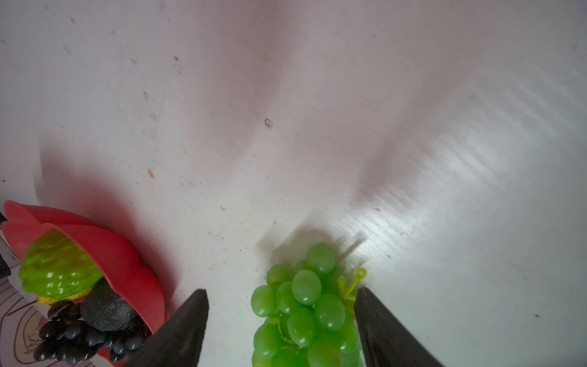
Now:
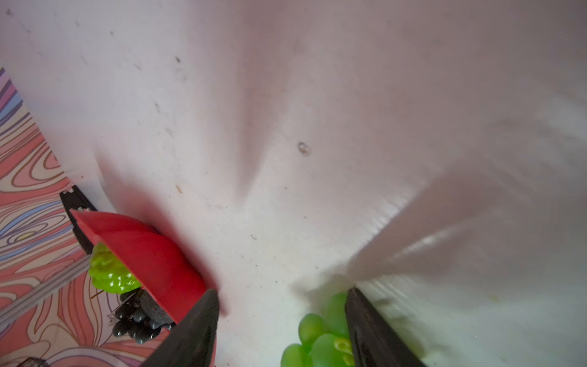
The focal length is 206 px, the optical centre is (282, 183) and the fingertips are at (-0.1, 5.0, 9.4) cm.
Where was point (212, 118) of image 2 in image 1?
[199, 103]
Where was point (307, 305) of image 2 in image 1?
[267, 266]
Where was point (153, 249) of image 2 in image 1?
[109, 242]
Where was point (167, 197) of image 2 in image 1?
[133, 185]
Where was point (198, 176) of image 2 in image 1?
[176, 156]
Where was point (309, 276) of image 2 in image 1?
[271, 234]
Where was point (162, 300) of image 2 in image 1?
[122, 290]
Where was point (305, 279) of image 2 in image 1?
[267, 238]
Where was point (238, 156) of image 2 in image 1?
[217, 134]
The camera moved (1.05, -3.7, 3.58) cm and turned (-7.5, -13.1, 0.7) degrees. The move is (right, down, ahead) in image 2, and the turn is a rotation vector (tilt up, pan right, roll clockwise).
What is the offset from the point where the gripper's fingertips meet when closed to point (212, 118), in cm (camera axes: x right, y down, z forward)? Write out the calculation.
Match in image 1: (199, 103)
Lens distortion: small
With the camera's turn undone = (199, 103) rotated by (7.5, 13.1, -0.7) degrees = (246, 77)
Disparity in y = 77 - 118 = -41 px
Pixels from centre = 77 - 183 = -106 px
Depth = (focal length * move down - pixels from centre * move ahead) / disparity = (206 * (-3.7) - (-106) * 3.58) / (-41) = (-762.2 - (-379.48)) / (-41) = -382.72 / (-41) = 9.3 cm
Right of the camera = (x - centre x) * depth / focal length = (212 - 282) * 9.3 / 206 = -3.2 cm
Down from the camera = (y - centre y) * depth / focal length = (118 - 183) * 9.3 / 206 = -2.9 cm
From the fingertips = (right, down, depth) - fingertips = (-3.2, -2.9, 9.3) - (-0.1, 5.0, 9.4) = (-3.1, -7.9, -0.1) cm
Would the fingertips close on that exact spot? no
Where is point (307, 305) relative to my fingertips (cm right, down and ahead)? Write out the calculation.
Match in image 1: (267, 266)
Lens distortion: small
With the camera's turn undone = (267, 266) rotated by (7.5, 13.1, -0.7) degrees = (315, 237)
Disparity in y = 237 - 305 = -68 px
Pixels from centre = 237 - 183 = 54 px
Depth = (focal length * move down - pixels from centre * move ahead) / disparity = (206 * (-3.7) - 54 * 3.58) / (-68) = (-762.2 - 193.32) / (-68) = -955.52 / (-68) = 14.1 cm
Right of the camera ~ 1.7 cm
Down from the camera ~ 7.9 cm
From the fingertips = (right, down, depth) - fingertips = (1.7, 7.9, 14.1) - (-0.1, 5.0, 9.4) = (1.8, 2.9, 4.7) cm
Would the fingertips close on that exact spot? no
